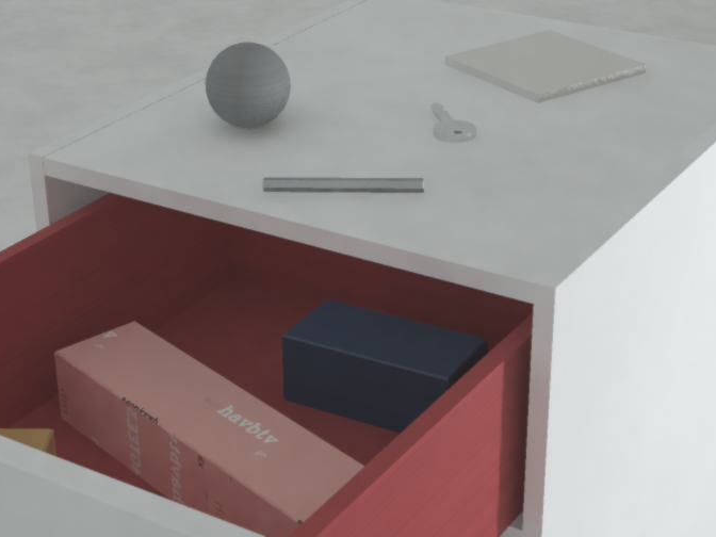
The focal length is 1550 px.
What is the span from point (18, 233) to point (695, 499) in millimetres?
850

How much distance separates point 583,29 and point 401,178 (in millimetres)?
255

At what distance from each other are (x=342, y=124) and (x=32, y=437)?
0.716 feet

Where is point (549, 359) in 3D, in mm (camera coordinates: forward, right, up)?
(617, 76, -36)

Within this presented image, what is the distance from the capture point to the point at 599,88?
806 mm

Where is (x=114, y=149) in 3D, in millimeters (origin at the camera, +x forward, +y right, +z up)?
(737, -116, 57)

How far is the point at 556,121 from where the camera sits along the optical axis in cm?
76.4

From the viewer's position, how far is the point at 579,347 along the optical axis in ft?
2.102

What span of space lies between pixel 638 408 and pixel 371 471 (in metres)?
0.223

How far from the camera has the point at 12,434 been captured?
0.674 metres

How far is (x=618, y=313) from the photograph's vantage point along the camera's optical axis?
673 mm

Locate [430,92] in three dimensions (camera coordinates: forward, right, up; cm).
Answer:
(80.4, 3.8, 9.1)

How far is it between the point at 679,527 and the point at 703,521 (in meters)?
0.048

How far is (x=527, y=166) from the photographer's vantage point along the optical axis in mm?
713

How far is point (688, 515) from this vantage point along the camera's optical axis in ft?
2.794

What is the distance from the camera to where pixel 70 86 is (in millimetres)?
1890

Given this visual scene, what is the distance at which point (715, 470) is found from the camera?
0.879 m
